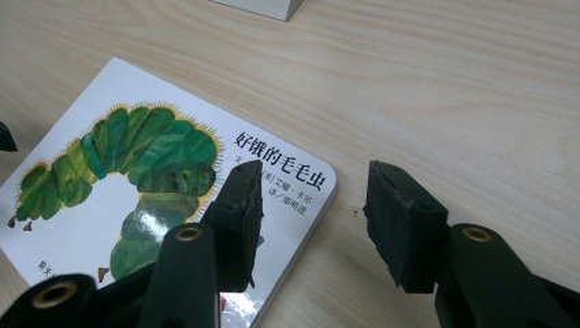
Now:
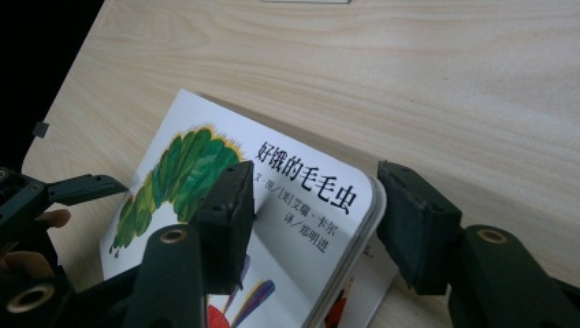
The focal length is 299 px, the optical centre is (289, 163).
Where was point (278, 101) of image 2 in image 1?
[210, 93]
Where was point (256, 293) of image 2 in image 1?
hidden
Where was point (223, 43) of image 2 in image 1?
[161, 28]
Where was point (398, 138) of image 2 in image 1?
[312, 140]
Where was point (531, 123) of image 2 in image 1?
[407, 141]
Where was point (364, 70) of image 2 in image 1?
[292, 80]
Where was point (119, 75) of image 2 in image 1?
[25, 34]
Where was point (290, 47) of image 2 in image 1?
[229, 47]
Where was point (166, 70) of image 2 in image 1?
[89, 41]
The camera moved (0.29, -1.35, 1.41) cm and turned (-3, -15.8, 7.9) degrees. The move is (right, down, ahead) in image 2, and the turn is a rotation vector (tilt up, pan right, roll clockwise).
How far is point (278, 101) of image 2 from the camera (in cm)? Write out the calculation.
In image 1: (210, 93)
Lens distortion: small
With the camera's turn undone = (210, 93) rotated by (3, 15.8, -7.9) degrees = (284, 85)
Disparity in y = 85 − 101 = -16 px
Pixels from centre = 85 − 163 = -78 px
Depth = (focal length × move down − pixels from centre × move ahead) ÷ disparity = (299 × (-1.35) − (-78) × 1.41) ÷ (-16) = (-403.65 − (-109.98)) ÷ (-16) = -293.67 ÷ (-16) = 18.4 cm
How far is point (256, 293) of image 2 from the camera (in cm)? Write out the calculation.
In image 1: hidden, so can't triangulate
Estimated depth ≈ 9.2 cm
